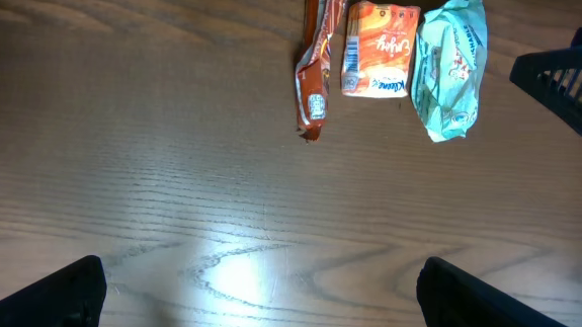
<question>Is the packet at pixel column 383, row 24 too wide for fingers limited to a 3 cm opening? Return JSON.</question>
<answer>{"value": true}</answer>
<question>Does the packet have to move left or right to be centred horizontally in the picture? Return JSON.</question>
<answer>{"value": "left"}</answer>
